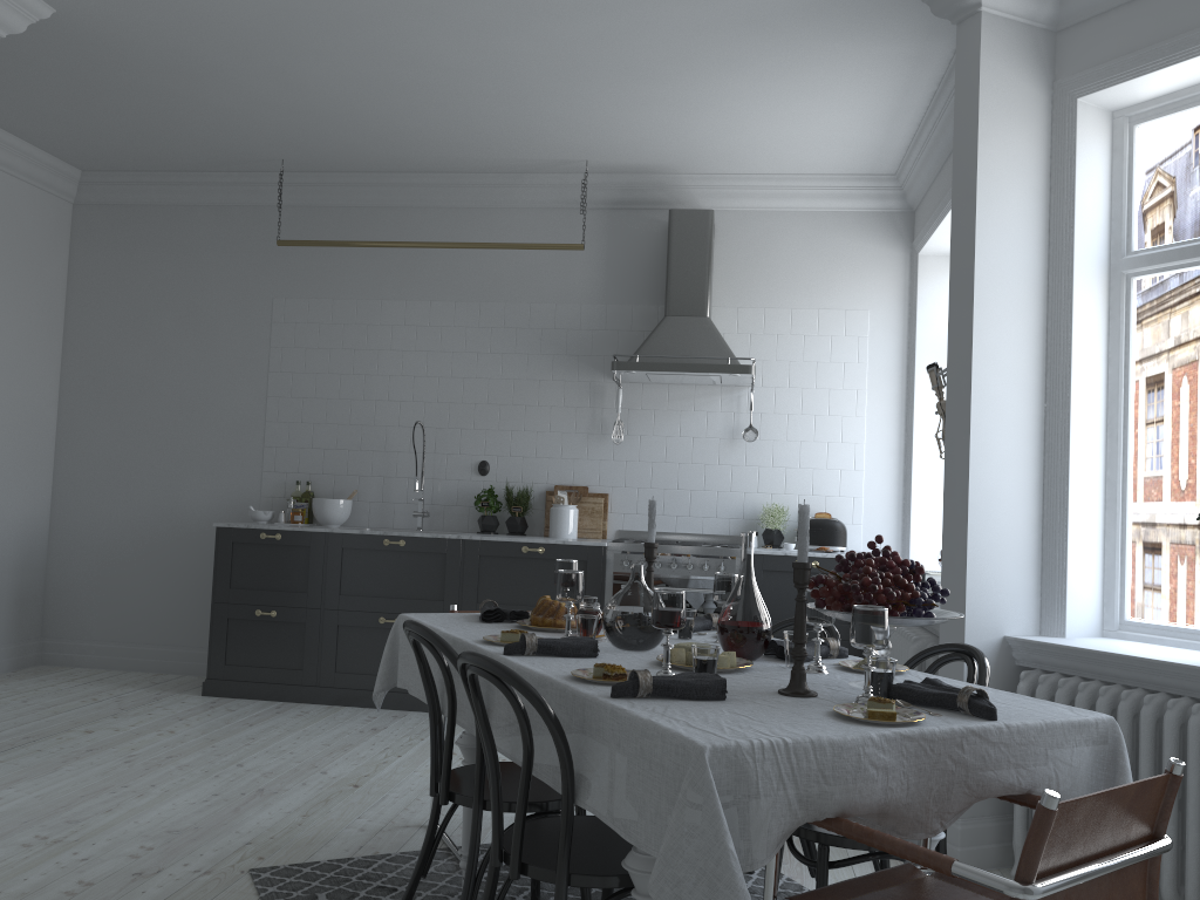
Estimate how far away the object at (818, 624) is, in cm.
270.9
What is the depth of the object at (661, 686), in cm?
224.3
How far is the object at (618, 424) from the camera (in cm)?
654.4
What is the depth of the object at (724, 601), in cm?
321.9
